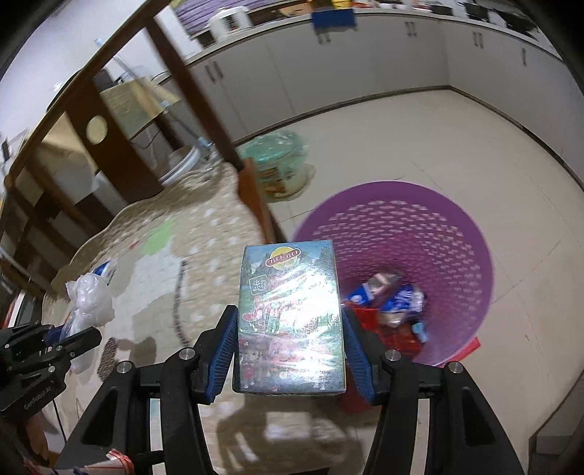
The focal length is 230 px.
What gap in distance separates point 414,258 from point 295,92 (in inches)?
57.09

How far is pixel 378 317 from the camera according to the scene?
1.033 ft

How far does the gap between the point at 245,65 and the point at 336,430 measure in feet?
5.28

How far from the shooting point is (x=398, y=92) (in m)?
1.29

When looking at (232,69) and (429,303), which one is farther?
(232,69)

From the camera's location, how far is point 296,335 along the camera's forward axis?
0.10 metres

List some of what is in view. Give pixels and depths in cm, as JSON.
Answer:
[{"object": "colourful cartoon box", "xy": [289, 318], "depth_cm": 10.5}, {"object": "green plastic bag", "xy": [281, 164], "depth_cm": 81.1}, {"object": "purple basket", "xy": [456, 234], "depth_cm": 20.8}]

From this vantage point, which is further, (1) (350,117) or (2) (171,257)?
(1) (350,117)

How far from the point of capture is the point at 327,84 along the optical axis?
4.019 feet

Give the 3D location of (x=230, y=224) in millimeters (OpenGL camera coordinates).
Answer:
(-69, 34, -260)

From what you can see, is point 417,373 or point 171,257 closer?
point 417,373

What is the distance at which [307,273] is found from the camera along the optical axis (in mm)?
116

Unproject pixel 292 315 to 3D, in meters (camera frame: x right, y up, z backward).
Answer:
(0.002, -0.031, -0.106)

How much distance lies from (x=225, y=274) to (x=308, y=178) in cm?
86.1

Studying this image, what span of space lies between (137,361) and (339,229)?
304mm

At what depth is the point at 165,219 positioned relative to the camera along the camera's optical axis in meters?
0.36

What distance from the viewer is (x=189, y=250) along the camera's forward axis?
26.8 cm

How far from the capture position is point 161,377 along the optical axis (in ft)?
0.20
